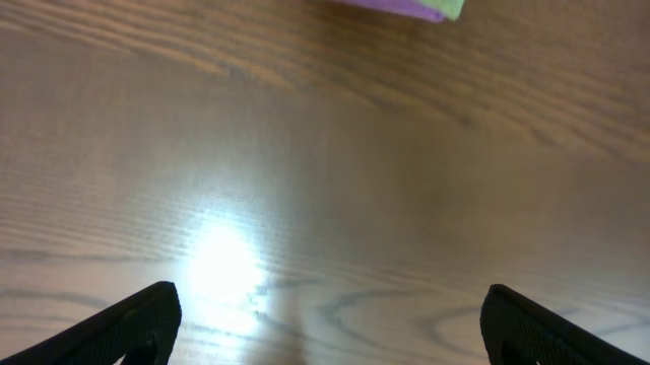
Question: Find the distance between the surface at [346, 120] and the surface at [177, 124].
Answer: 6.1 inches.

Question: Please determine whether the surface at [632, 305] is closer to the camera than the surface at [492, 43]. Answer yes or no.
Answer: No.

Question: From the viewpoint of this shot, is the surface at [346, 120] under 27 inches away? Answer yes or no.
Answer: Yes.

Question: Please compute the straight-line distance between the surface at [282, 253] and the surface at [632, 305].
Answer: 16.5 inches.

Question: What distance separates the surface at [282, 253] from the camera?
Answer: 13.0 inches.

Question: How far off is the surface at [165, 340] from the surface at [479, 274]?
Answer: 13.7 inches.

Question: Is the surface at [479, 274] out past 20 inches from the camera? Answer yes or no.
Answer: No.

